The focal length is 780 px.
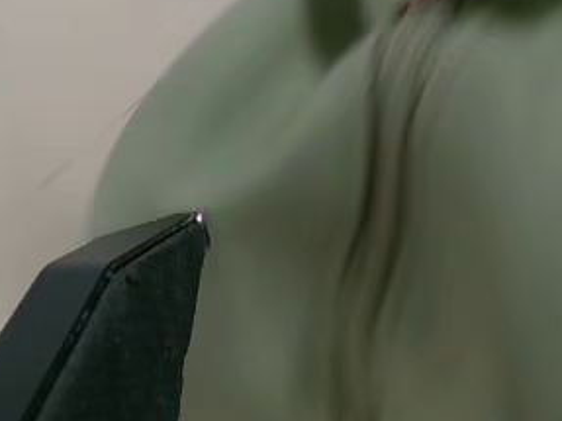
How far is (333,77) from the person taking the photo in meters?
0.117

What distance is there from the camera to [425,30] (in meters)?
0.105

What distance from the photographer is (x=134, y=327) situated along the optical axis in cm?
8.3

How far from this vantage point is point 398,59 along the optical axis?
0.107 meters

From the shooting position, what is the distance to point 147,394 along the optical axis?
85 mm

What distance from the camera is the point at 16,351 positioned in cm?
7.2

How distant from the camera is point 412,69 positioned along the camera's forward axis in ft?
0.346
